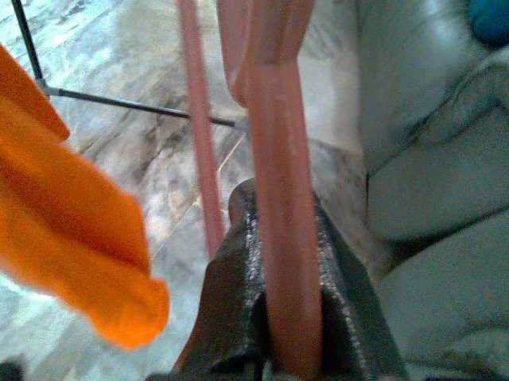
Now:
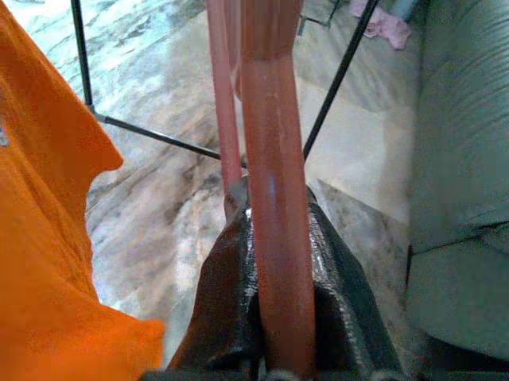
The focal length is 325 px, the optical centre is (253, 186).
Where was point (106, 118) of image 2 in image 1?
[61, 91]
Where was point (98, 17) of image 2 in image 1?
out of view
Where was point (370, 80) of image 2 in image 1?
[313, 31]
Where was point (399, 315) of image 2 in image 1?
[365, 235]
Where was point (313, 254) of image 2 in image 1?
on the gripper
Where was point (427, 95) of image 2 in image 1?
[362, 31]
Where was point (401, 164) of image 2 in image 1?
[350, 103]
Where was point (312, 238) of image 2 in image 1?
on the gripper
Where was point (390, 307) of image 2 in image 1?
[356, 229]
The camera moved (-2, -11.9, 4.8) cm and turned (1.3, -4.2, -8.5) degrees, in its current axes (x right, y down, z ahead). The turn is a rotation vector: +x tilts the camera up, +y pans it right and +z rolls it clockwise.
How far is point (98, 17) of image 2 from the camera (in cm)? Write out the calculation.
In image 1: out of view, so can't triangulate
Estimated depth ≈ 100.8 cm
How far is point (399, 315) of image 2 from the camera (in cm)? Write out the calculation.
In image 1: (365, 235)
Lens distortion: small
With the camera's turn undone = (365, 235) rotated by (-1.3, 4.2, 8.5) degrees = (383, 262)
Shift in y = 262 - 315 = -53 px
Pixels from centre = 262 - 186 = 76 px
Depth = (focal length * move down - pixels from centre * move ahead) / shift = (325 * (-11.9) - 76 * 4.8) / (-53) = (-3867.5 - 364.8) / (-53) = -4232.3 / (-53) = 79.9 cm
